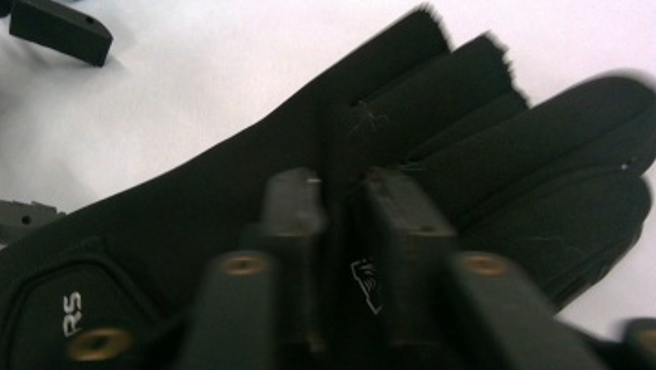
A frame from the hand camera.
Question: Give the 3D distance separating the spot at (x=76, y=281) and the spot at (x=57, y=231). [metres] Return JSON.
Answer: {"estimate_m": 0.022}

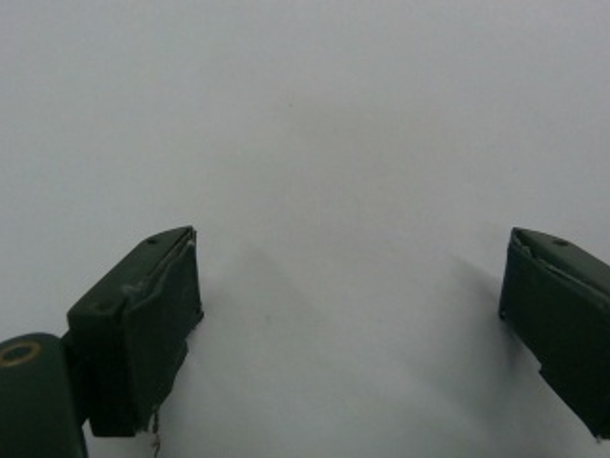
Question: Give the 3D distance separating the spot at (x=452, y=437) and the spot at (x=513, y=422). [metres] Return JSON.
Answer: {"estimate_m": 0.015}

